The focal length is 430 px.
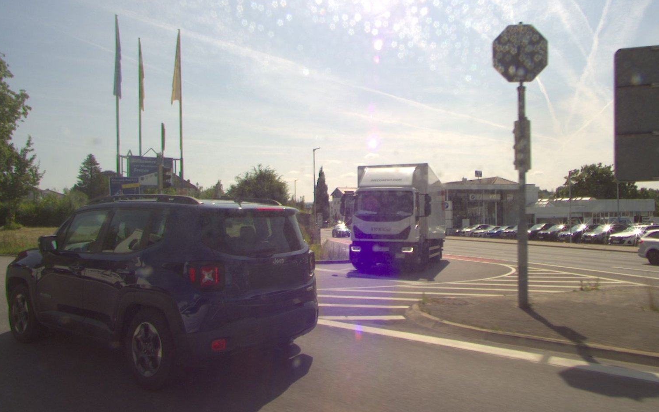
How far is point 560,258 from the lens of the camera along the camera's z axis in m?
21.3

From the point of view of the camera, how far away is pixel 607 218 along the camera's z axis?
234ft

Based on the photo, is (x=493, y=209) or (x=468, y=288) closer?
(x=468, y=288)

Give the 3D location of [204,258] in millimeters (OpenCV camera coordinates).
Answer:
(-985, 400, 3499)

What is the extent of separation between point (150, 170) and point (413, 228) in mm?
17504

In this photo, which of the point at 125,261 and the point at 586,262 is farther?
the point at 586,262

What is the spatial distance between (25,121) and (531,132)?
4814 cm

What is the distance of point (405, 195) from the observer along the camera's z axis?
14581 mm

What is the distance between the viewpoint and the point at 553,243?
33.7 meters

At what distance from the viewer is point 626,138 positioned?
8.93 metres

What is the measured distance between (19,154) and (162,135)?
71.5ft

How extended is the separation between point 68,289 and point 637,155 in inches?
409

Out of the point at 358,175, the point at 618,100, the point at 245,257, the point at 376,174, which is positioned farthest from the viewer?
the point at 358,175

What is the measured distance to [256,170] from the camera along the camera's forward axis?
40587mm

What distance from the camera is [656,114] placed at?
8.74m

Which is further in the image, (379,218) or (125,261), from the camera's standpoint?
(379,218)

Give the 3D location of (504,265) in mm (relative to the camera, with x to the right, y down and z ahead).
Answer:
(7266, 2369, 17424)

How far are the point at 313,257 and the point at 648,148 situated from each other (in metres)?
8.65

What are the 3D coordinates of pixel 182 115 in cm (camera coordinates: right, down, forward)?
(-850, -508, 2591)

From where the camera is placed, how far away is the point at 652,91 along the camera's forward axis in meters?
8.76

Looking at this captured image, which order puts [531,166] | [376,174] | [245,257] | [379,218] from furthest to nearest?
[376,174] → [379,218] → [531,166] → [245,257]

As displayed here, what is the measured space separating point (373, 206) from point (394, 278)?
3.43 metres

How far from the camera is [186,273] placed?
140 inches
